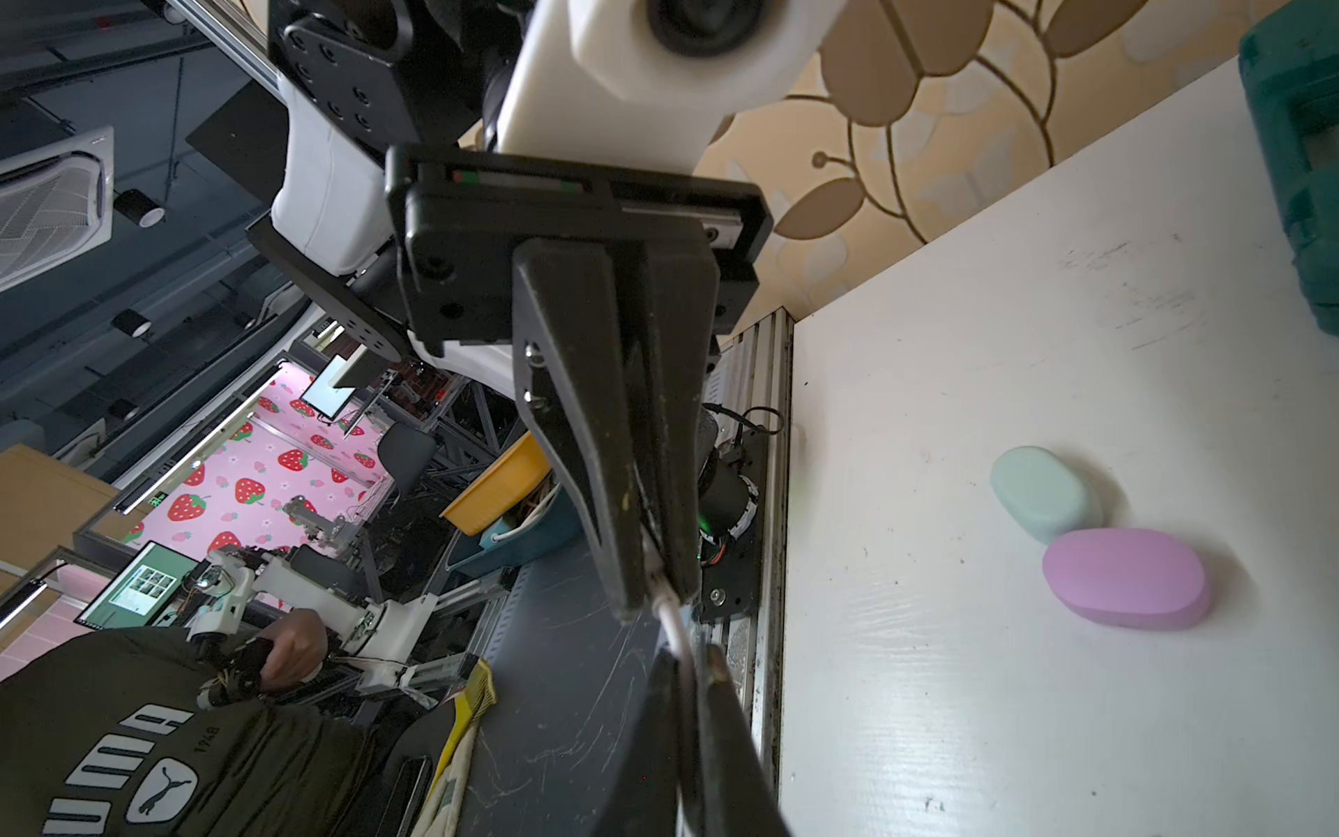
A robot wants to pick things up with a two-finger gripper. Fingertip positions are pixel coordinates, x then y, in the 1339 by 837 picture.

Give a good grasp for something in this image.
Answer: [[998, 561], [1128, 456]]

